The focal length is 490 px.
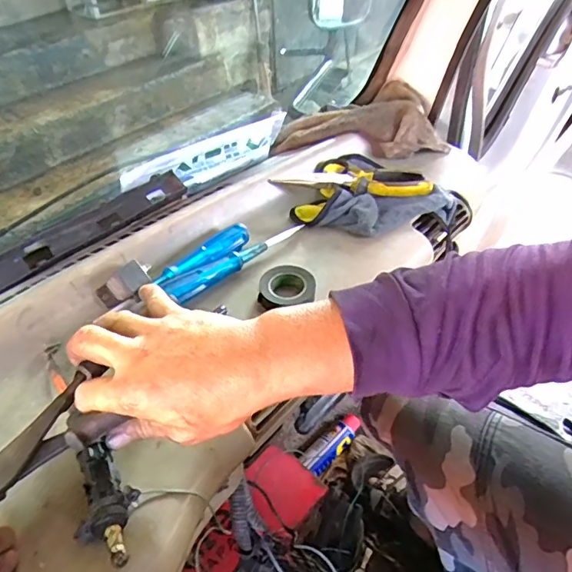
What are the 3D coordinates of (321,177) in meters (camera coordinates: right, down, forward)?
(0.043, -0.132, 0.598)

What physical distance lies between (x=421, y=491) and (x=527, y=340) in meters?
0.269

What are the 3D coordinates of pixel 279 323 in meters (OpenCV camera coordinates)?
(-0.004, 0.025, 0.331)

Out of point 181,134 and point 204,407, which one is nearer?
point 204,407

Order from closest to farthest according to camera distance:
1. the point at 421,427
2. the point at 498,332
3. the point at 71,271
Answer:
the point at 498,332
the point at 71,271
the point at 421,427

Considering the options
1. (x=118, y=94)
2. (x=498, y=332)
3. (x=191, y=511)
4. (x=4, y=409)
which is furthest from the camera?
(x=118, y=94)

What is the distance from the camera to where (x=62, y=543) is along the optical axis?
33.0 cm

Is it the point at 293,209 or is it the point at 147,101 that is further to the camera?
the point at 147,101

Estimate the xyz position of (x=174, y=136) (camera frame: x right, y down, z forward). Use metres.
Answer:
(-0.467, -0.628, 2.074)

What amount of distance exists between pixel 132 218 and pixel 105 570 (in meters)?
0.360

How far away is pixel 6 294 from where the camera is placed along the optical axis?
49.0cm

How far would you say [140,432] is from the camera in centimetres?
35.0

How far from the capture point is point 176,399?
1.045 feet

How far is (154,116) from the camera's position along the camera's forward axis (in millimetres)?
2018

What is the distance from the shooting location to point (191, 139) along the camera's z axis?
2070 millimetres

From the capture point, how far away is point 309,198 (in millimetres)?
603

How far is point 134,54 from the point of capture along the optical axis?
6.370ft

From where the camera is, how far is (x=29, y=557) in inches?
12.85

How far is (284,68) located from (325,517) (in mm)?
1822

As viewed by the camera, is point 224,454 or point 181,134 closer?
point 224,454

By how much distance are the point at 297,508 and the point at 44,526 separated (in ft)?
1.810

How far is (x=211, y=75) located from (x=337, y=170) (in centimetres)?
171.1

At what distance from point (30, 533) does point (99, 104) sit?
183.4 centimetres
